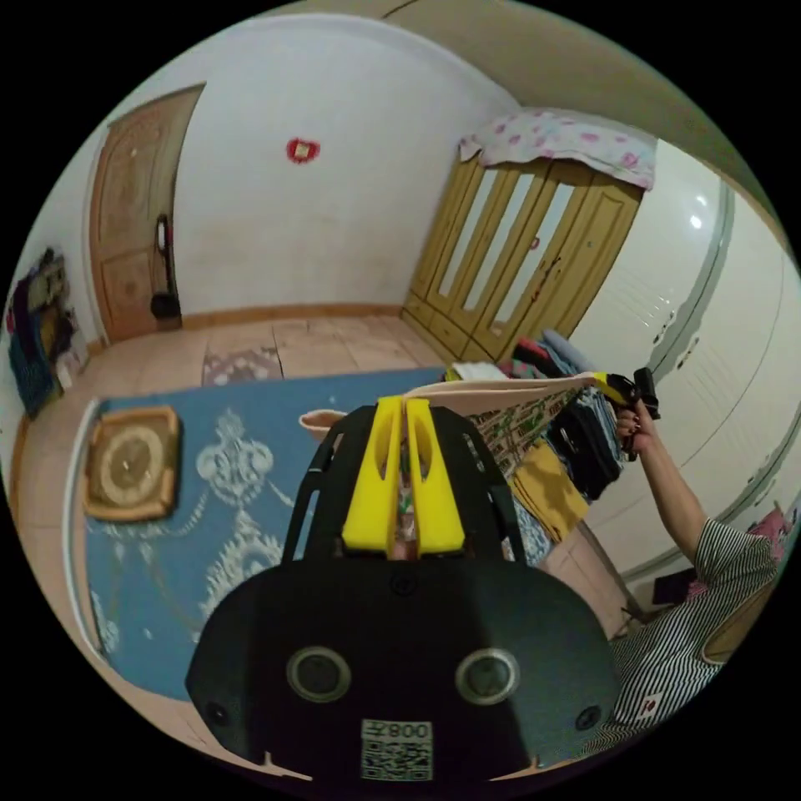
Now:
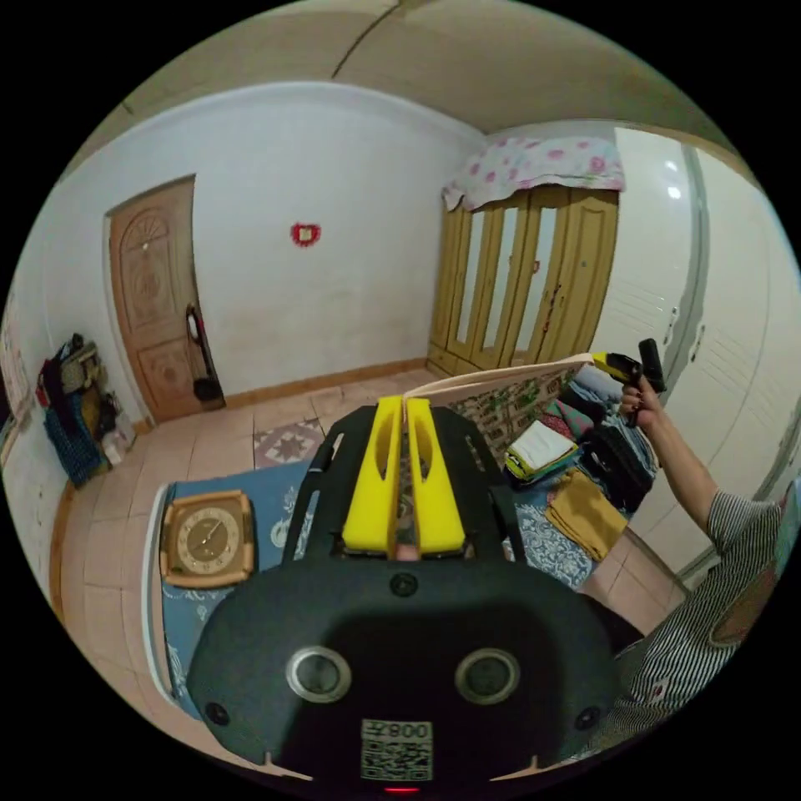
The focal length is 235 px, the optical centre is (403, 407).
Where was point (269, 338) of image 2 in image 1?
[239, 256]
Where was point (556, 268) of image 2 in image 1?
[560, 241]
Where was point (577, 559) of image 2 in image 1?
[536, 536]
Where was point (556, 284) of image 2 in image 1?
[555, 255]
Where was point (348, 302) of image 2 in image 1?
[331, 230]
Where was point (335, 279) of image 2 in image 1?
[322, 204]
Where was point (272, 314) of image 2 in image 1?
[247, 231]
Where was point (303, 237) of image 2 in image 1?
[299, 153]
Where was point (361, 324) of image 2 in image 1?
[341, 256]
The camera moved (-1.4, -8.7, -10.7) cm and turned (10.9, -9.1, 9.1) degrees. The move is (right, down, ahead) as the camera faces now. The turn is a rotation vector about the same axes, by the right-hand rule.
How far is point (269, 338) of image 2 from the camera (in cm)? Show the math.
Same point in image 1: (239, 256)
Lens distortion: too large to triangulate
Estimated depth ≈ 187.8 cm
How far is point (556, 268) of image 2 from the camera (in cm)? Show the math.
Same point in image 1: (560, 241)
Lens distortion: too large to triangulate
Estimated depth ≈ 131.1 cm
